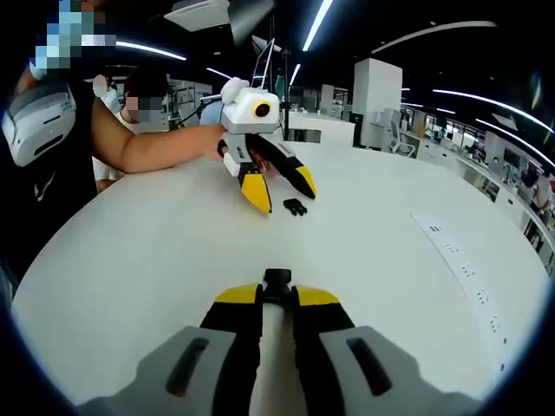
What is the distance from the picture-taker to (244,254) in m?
0.16

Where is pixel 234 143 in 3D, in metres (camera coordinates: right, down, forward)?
(-0.057, -0.085, 0.233)

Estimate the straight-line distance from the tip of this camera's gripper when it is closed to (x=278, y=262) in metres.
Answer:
0.03

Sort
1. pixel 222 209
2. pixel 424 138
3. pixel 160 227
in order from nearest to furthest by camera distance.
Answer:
pixel 160 227, pixel 222 209, pixel 424 138

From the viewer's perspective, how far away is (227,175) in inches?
12.41

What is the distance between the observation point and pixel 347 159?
0.44 m

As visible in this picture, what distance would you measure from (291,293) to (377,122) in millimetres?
4426

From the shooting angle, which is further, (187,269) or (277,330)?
(187,269)

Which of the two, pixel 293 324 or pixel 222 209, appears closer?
pixel 293 324

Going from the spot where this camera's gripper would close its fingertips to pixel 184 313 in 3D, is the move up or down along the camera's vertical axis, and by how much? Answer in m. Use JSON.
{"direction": "down", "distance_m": 0.020}

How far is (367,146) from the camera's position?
12.836ft

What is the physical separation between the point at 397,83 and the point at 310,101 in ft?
8.44

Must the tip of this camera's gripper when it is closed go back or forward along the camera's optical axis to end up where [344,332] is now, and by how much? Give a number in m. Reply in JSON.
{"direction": "back", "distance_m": 0.073}

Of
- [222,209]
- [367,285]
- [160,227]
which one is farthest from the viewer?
[222,209]

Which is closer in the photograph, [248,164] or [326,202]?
[248,164]

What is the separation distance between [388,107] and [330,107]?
172.5cm

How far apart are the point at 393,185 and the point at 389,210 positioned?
0.12 m

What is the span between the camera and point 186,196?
0.811ft

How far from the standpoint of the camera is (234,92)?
0.21 m

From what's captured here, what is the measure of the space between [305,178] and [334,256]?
12.2 cm

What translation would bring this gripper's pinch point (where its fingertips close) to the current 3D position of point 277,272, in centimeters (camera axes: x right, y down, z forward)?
(-1.0, -0.4, 0.8)

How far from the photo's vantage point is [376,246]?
0.16 metres

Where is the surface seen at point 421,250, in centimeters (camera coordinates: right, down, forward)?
(16.2, 4.9, 15.3)

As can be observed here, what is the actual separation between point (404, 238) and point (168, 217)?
0.939 feet

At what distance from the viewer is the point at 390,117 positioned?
9.189ft

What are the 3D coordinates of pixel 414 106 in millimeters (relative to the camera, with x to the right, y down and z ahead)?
(3999, -2896, 3549)

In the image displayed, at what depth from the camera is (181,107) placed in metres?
4.45
